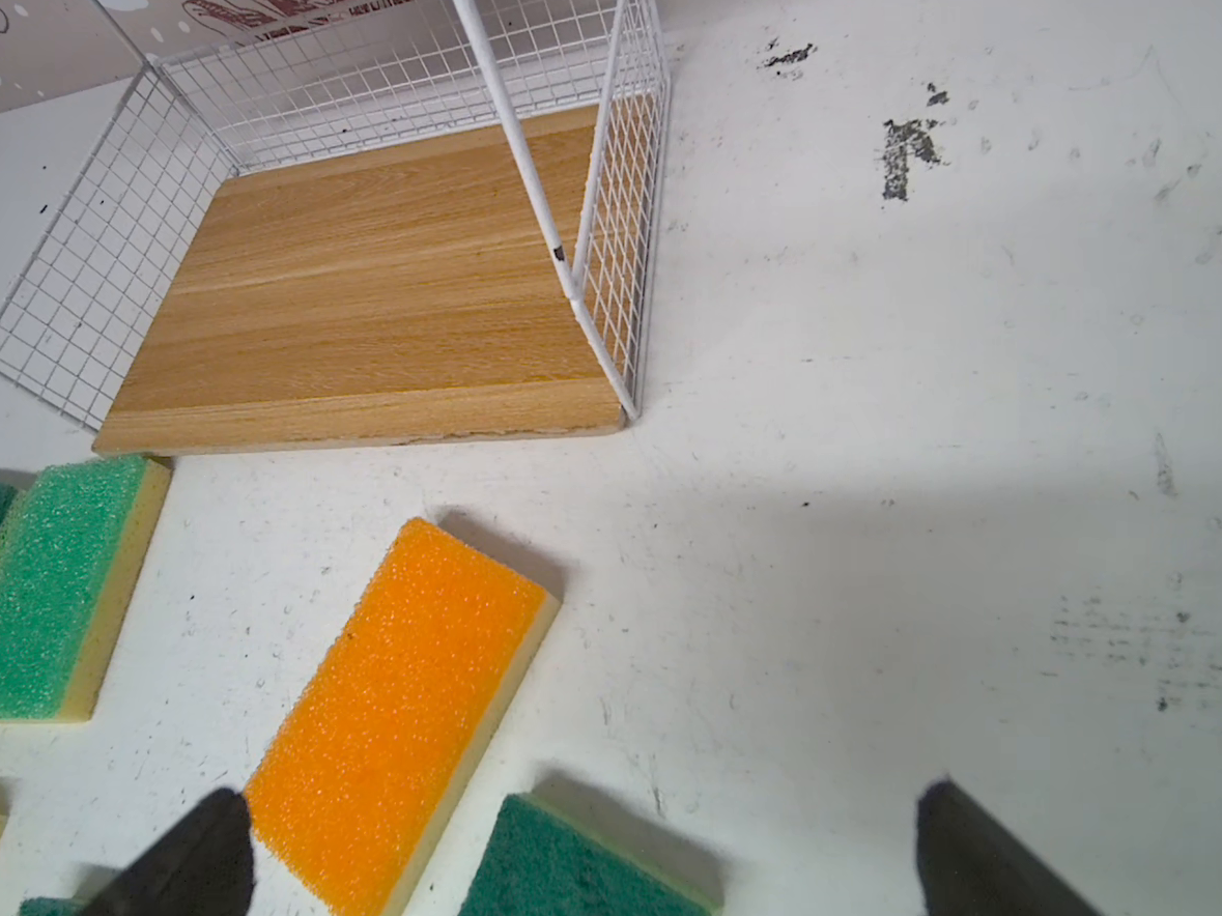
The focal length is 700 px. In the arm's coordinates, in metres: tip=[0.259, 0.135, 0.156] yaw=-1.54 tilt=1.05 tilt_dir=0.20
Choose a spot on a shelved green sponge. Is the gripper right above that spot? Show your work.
Shelved green sponge: at (70, 556)
Going straight down, the gripper lands at: (716, 855)
Offset right in the image ≈ -0.289 m
Offset up in the image ≈ 0.119 m
Image right, in the arm's axes = (cos(yaw), sin(yaw)) = (cos(-1.54), sin(-1.54)) = (0.031, -1.000)
Image up, in the arm's axes = (-sin(yaw), cos(yaw)) = (1.000, 0.031)
Move = offset right × image right + offset up × image up = -0.289 × (0.031, -1.000) + 0.119 × (1.000, 0.031) = (0.110, 0.293) m
Target = tip + move = (0.259, 0.135) + (0.110, 0.293) = (0.369, 0.428) m
Length of the move = √(0.110² + 0.293²) = 0.313 m
Lined up (within 0.02 m)? 0.313 ≥ 0.02, so no
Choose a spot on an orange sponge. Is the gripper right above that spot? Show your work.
Orange sponge: at (353, 790)
Going straight down, the gripper lands at: (716, 855)
Offset right in the image ≈ -0.120 m
Offset up in the image ≈ 0.020 m
Image right, in the arm's axes = (cos(yaw), sin(yaw)) = (cos(-1.54), sin(-1.54)) = (0.031, -1.000)
Image up, in the arm's axes = (-sin(yaw), cos(yaw)) = (1.000, 0.031)
Move = offset right × image right + offset up × image up = -0.120 × (0.031, -1.000) + 0.020 × (1.000, 0.031) = (0.016, 0.121) m
Target = tip + move = (0.259, 0.135) + (0.016, 0.121) = (0.275, 0.256) m
Length of the move = √(0.016² + 0.121²) = 0.122 m
Lined up (within 0.02 m)? 0.122 ≥ 0.02, so no
